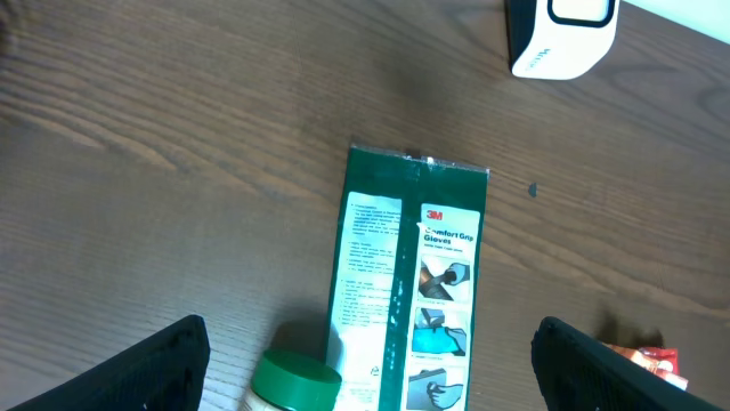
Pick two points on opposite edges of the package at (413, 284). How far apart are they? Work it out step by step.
Physical span ≈ 13.5 cm
Endpoints: (332, 277), (475, 291)
Span in the image = sqrt((475 - 332)^2 + (291 - 277)^2) = 144 px
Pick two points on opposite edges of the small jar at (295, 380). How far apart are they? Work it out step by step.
Physical span ≈ 6.5 cm
Endpoints: (252, 380), (341, 380)
Span in the image = 341 - 252 = 89 px
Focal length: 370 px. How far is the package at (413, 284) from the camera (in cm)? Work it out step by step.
Distance = focal length * physical span / span in the image = 370 * 13.5 / 144 = 34.7 cm
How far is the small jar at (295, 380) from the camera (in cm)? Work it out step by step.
Distance = focal length * physical span / span in the image = 370 * 6.5 / 89 = 27.0 cm
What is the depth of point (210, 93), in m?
0.338
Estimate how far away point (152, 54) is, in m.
0.333
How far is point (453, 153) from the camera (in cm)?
37.4
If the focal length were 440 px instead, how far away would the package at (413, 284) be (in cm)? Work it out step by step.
Distance = focal length * physical span / span in the image = 440 * 13.5 / 144 = 41.2 cm
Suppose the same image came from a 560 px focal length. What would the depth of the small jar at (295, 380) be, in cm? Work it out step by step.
Distance = focal length * physical span / span in the image = 560 * 6.5 / 89 = 40.9 cm
